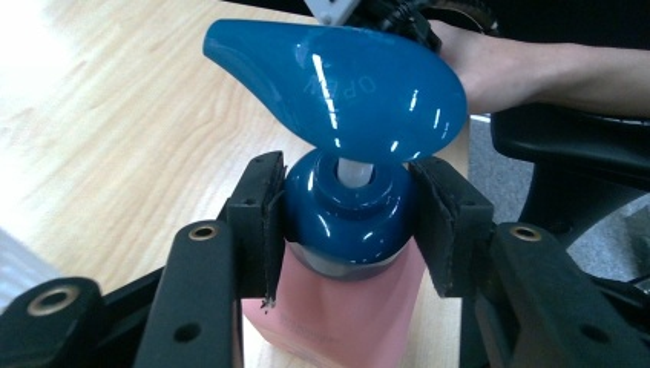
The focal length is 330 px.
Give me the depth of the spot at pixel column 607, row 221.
Around 39.9 inches.

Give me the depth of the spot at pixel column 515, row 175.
Around 40.3 inches.

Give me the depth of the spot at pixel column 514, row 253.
Around 2.6 inches.

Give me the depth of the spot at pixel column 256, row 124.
Around 11.7 inches.

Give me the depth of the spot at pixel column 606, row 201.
Around 12.5 inches.

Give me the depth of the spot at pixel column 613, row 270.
Around 36.5 inches.

